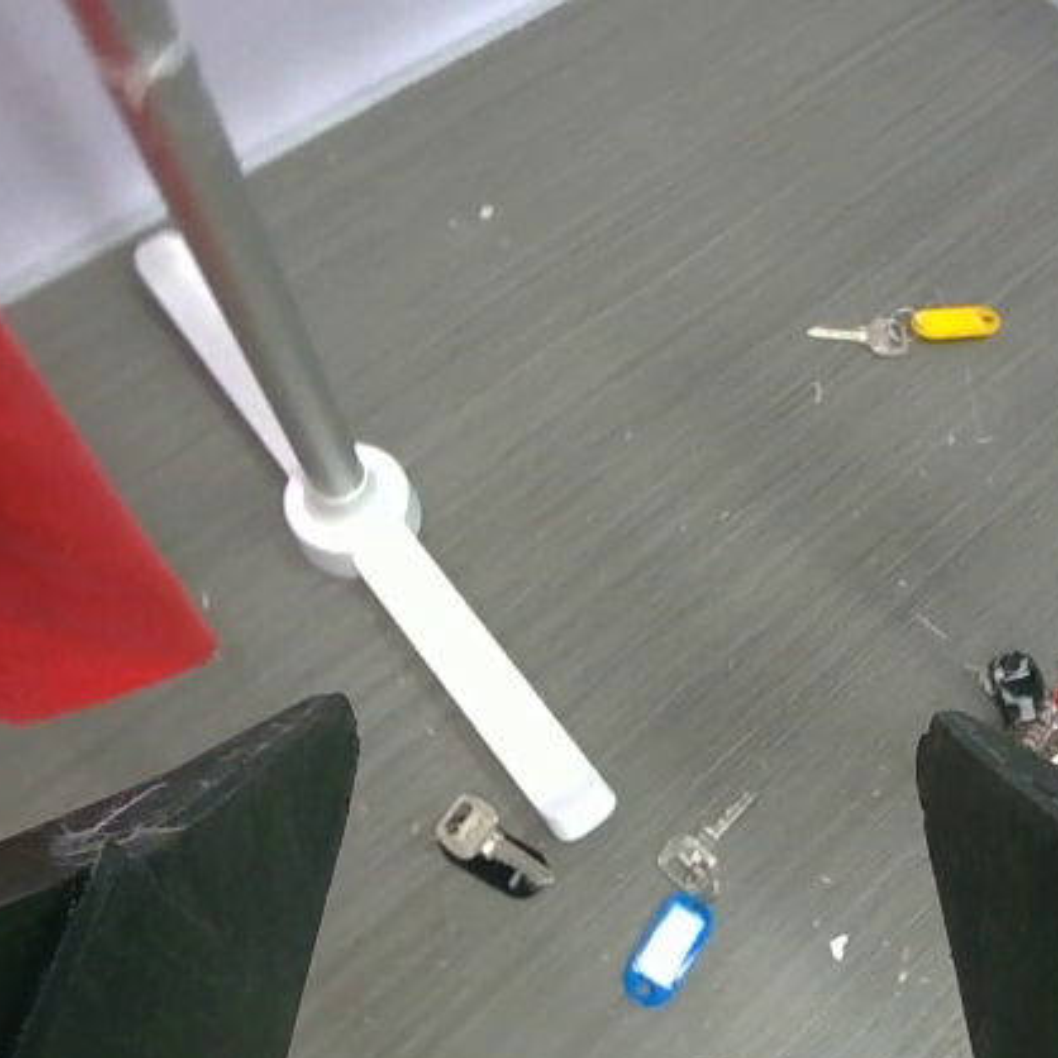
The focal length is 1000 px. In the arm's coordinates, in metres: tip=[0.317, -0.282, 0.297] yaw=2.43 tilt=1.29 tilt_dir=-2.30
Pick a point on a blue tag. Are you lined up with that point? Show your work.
Blue tag: pixel (674, 942)
Going straight down, the gripper lands at: (607, 925)
Offset right in the picture ≈ 0.028 m
Offset up in the picture ≈ -0.006 m
Picture right, in the arm's axes = (cos(yaw), sin(yaw)) = (cos(2.43), sin(2.43)) = (-0.757, 0.653)
Picture up, in the arm's axes = (-sin(yaw), cos(yaw)) = (-0.653, -0.757)
Move = offset right × picture right + offset up × picture up = 0.028 × (-0.757, 0.653) + (-0.006) × (-0.653, -0.757) = (-0.017, 0.023) m
New position = tip + move = (0.317, -0.282) + (-0.017, 0.023) = (0.300, -0.259) m
Distance to move = √((-0.017)² + 0.023²) = 0.029 m
Lined up (within 0.02 m)? 0.029 ≥ 0.02, so no
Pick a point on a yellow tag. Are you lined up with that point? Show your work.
Yellow tag: pixel (970, 322)
Going straight down, the gripper lands at: (607, 925)
Offset right in the picture ≈ 0.187 m
Offset up in the picture ≈ 0.307 m
Picture right, in the arm's axes = (cos(yaw), sin(yaw)) = (cos(2.43), sin(2.43)) = (-0.757, 0.653)
Picture up, in the arm's axes = (-sin(yaw), cos(yaw)) = (-0.653, -0.757)
Move = offset right × picture right + offset up × picture up = 0.187 × (-0.757, 0.653) + 0.307 × (-0.653, -0.757) = (-0.342, -0.110) m
New position = tip + move = (0.317, -0.282) + (-0.342, -0.110) = (-0.025, -0.392) m
Distance to move = √((-0.342)² + (-0.110)²) = 0.359 m
Lined up (within 0.02 m)? 0.359 ≥ 0.02, so no
